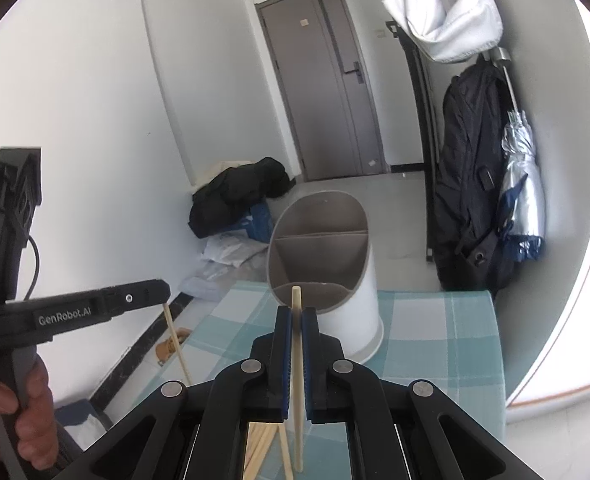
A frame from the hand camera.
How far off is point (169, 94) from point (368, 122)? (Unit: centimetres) roughly 170.8cm
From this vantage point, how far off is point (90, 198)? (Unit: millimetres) About 767mm from the camera.
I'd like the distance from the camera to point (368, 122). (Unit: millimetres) That's 2138mm.
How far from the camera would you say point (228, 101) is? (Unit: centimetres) It's 161.7cm away.
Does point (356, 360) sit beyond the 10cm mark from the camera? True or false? True.
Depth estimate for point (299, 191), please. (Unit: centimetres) That's 241.7cm.
